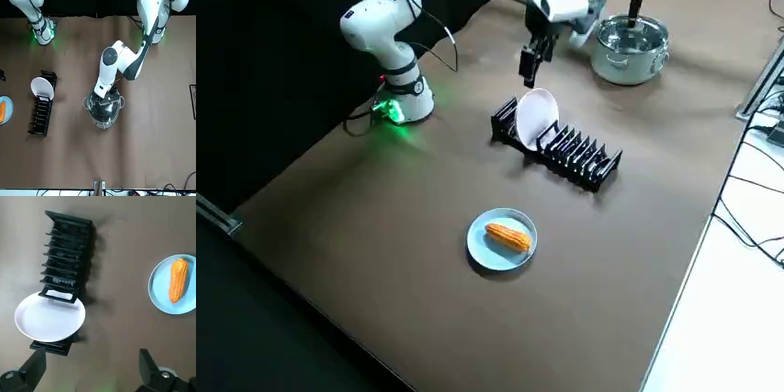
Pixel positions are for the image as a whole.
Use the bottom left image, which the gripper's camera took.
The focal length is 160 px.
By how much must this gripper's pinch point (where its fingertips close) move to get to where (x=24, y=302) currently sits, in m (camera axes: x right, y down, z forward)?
(-0.206, -0.030, 0.297)

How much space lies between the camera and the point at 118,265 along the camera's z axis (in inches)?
19.28

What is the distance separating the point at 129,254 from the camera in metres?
0.480

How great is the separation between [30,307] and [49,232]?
0.761 feet

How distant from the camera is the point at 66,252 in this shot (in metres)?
0.456

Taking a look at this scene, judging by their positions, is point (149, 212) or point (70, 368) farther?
point (70, 368)

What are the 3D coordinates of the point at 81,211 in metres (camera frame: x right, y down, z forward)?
(-0.047, -0.241, 0.460)

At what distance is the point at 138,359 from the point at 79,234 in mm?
465

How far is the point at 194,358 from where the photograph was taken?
0.550m

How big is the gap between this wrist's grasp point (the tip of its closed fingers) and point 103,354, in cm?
44.4

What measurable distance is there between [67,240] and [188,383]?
0.438m

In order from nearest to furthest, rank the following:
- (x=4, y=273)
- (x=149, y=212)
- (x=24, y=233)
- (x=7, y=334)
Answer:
(x=149, y=212) → (x=24, y=233) → (x=4, y=273) → (x=7, y=334)

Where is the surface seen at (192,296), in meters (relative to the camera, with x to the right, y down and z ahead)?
(0.302, 0.007, 0.494)

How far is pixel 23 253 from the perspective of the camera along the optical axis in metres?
0.500

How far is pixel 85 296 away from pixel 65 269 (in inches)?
4.51

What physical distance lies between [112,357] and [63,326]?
24.7 cm

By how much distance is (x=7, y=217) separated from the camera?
1.563ft

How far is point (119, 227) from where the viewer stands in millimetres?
463

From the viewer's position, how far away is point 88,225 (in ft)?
1.352

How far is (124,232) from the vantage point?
466 millimetres

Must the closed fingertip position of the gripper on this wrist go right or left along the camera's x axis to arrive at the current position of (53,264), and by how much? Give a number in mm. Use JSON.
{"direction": "left", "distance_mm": 123}

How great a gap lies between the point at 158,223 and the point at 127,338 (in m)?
0.380

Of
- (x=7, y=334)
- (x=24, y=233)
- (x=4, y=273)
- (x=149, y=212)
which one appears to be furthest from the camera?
(x=7, y=334)

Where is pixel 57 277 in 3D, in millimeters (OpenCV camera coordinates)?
(-118, -47, 462)

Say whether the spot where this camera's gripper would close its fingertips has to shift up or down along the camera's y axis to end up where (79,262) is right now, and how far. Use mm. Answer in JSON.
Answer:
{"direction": "up", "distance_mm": 145}

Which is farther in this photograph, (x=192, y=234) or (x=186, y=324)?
(x=186, y=324)

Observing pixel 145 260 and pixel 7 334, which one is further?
pixel 7 334
